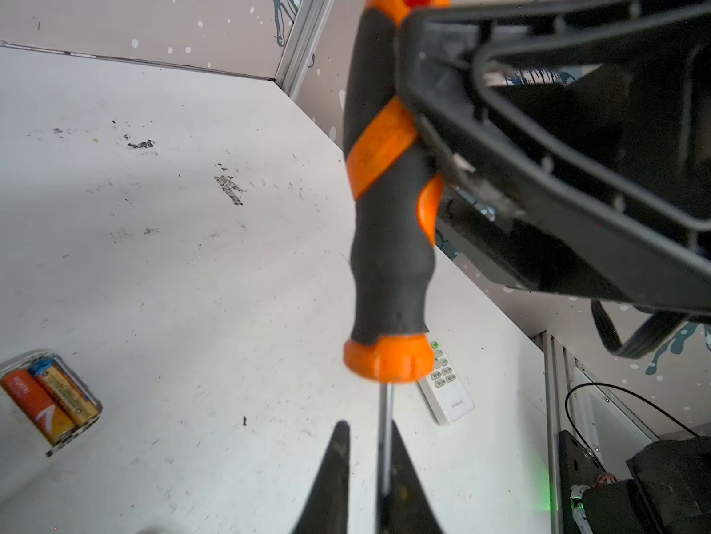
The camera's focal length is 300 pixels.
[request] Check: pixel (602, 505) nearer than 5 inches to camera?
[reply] no
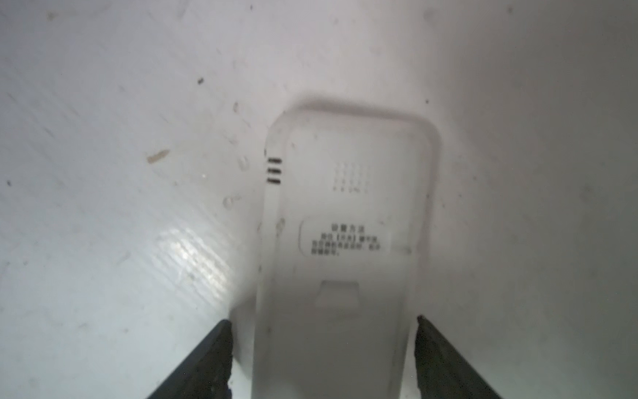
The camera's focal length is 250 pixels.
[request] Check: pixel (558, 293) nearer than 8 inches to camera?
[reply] yes
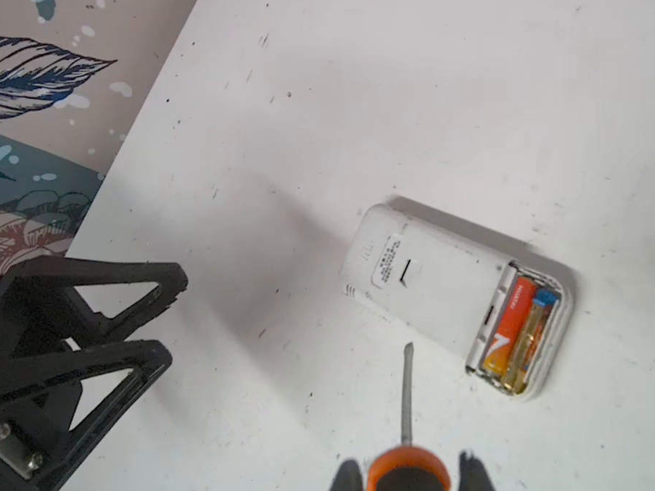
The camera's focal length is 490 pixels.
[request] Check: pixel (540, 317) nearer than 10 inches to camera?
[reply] yes
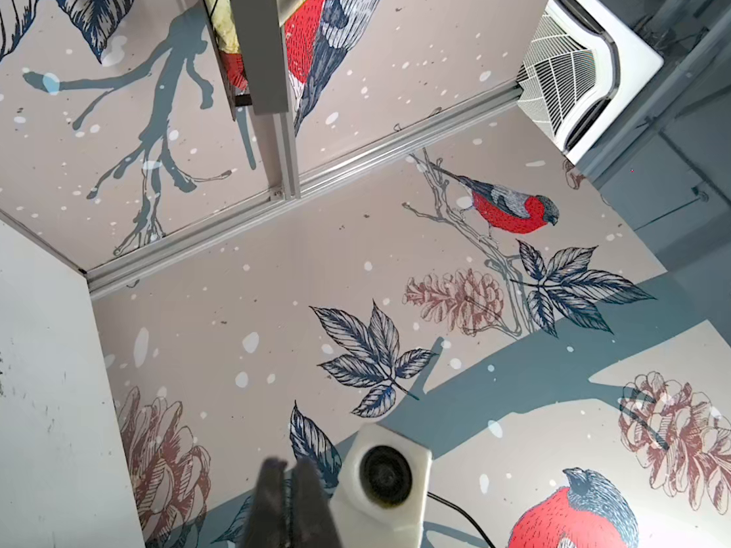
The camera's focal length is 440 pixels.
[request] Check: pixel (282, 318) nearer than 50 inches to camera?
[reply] yes
